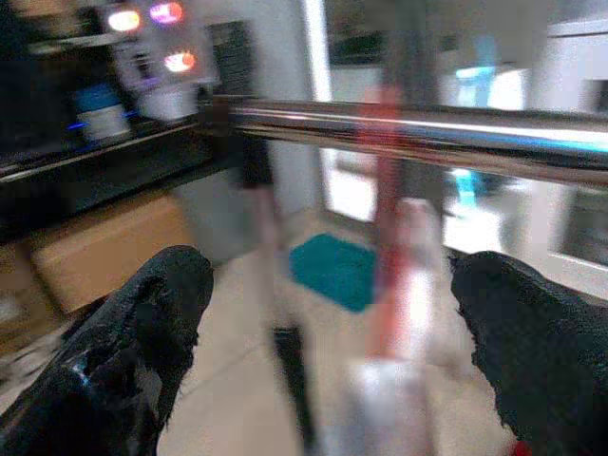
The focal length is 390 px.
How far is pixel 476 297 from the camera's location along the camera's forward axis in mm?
93

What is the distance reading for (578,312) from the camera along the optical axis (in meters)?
0.070

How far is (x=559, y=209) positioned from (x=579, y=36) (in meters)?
0.295

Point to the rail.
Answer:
[409,128]

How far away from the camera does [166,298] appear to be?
7.9 cm

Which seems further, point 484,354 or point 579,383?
point 484,354

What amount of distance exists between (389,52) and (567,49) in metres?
0.545

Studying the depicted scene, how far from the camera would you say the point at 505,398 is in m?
0.083

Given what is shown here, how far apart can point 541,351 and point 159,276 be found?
0.077m

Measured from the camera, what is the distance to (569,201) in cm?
70.4

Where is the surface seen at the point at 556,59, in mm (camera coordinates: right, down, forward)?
(391, -251, 592)

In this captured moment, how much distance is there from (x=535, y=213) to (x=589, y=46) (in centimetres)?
29.4

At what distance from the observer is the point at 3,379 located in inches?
50.87

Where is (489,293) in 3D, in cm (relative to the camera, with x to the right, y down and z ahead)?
(4.3, 1.7, 8.8)

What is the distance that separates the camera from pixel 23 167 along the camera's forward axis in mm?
1059

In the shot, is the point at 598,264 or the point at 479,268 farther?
the point at 598,264

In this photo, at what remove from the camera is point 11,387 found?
4.125 feet

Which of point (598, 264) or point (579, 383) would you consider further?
point (598, 264)
